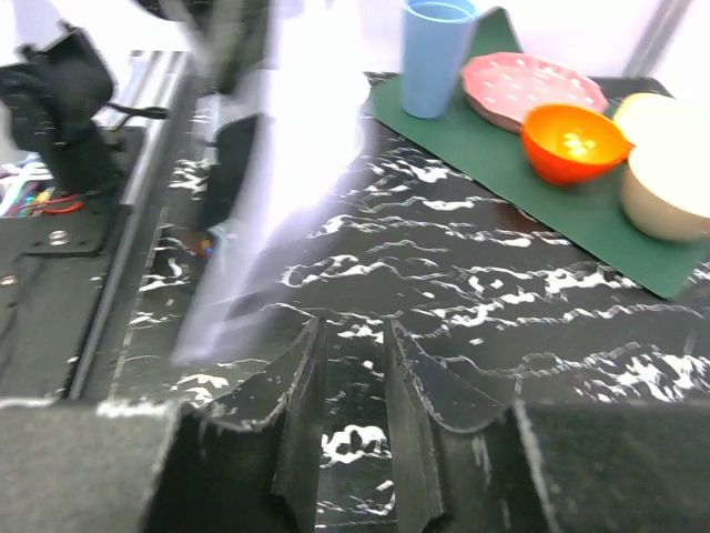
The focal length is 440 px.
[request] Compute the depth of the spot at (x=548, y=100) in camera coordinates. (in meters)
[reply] The depth is 0.604 m.
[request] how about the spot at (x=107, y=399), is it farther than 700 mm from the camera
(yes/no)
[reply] no
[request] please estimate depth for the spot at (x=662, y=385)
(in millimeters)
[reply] It's about 353 mm away.
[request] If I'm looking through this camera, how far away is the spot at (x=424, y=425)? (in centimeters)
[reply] 6.4 cm from the camera.
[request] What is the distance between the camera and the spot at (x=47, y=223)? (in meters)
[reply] Roughly 0.411 m from the viewpoint.
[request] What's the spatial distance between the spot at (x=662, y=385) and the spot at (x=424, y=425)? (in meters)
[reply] Around 0.382 m, point to point.
